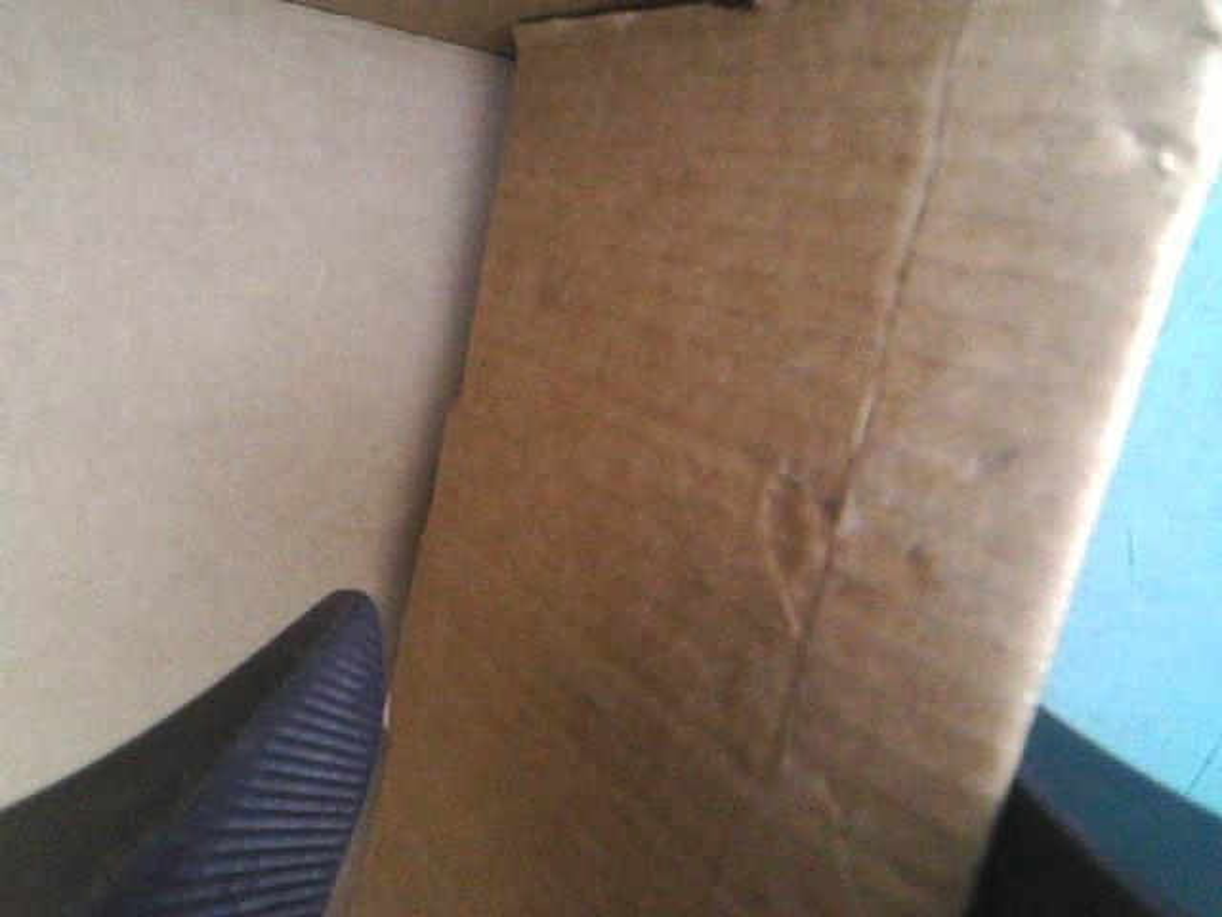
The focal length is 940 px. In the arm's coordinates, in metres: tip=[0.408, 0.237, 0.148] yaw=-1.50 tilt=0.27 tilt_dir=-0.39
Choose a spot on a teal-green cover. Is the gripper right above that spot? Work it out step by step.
Teal-green cover: pixel (1146, 478)
Where the gripper would land: (619, 662)
Gap right in the image ~ 0.120 m
Gap up in the image ~ 0.011 m
Image right, in the arm's axes = (cos(yaw), sin(yaw)) = (cos(-1.50), sin(-1.50)) = (0.071, -0.997)
Image up, in the arm's axes = (-sin(yaw), cos(yaw)) = (0.997, 0.071)
Move = gap right * image right + gap up * image up = 0.120 * (0.071, -0.997) + 0.011 * (0.997, 0.071) = (0.019, -0.119) m
New position = tip + move = (0.408, 0.237) + (0.019, -0.119) = (0.427, 0.118) m
Distance to move = sqrt(0.019**2 + (-0.119)**2) = 0.121 m
Lined up (within 0.02 m)? 0.121 >= 0.02, so no
